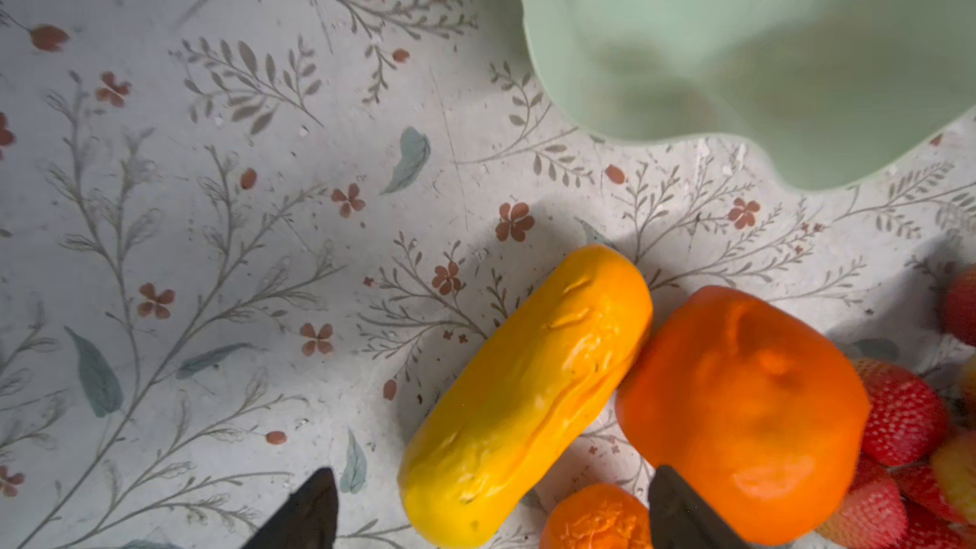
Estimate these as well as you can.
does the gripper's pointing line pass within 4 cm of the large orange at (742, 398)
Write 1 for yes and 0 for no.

0

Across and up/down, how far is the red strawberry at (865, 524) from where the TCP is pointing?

Just 15.1 cm to the right and 7.2 cm down.

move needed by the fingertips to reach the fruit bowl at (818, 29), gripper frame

That's 13.6 cm to the right, 9.3 cm up and 12.3 cm forward.

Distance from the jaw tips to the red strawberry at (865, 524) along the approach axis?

3.6 cm.

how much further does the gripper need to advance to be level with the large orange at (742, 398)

2.8 cm in the pointing direction.

